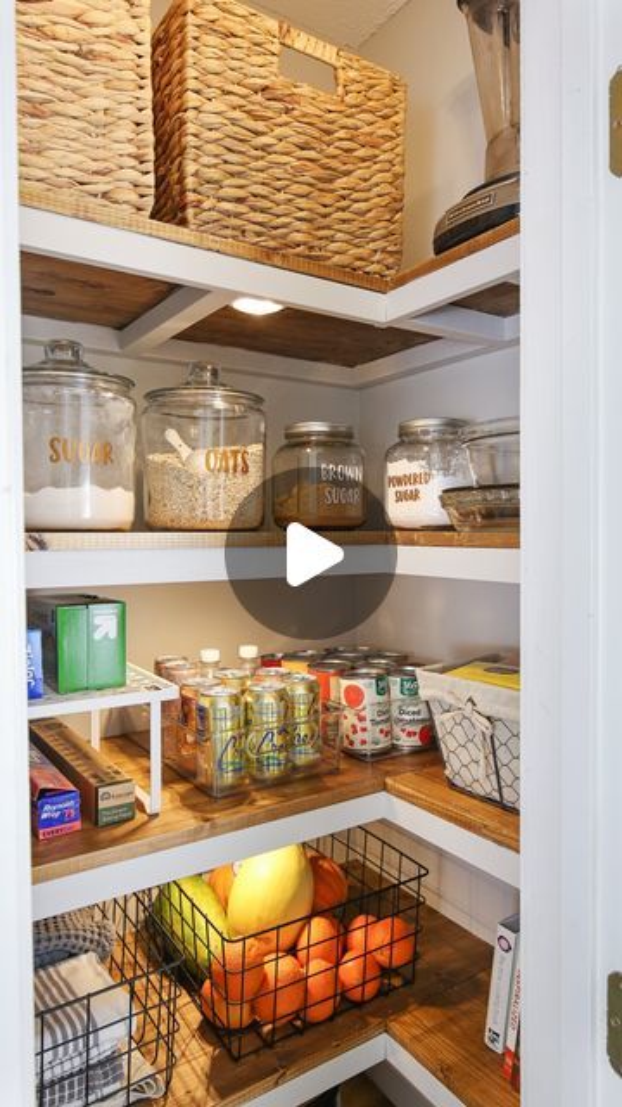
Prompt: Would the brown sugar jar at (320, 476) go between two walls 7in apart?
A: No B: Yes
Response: B: Yes

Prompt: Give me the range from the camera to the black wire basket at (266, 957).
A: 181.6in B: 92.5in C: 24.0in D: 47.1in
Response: D: 47.1in

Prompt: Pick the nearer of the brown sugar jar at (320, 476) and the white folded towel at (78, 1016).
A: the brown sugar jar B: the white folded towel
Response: B: the white folded towel

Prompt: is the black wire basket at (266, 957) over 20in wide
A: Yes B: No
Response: B: No

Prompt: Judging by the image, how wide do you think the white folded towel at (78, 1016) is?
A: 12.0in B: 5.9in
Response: B: 5.9in

